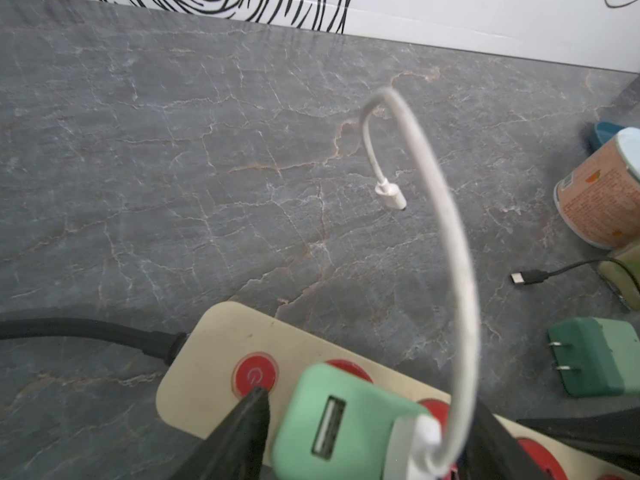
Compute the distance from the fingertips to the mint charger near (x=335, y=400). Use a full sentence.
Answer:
The mint charger near (x=335, y=400) lies roughly 22 millimeters from the fingertips.
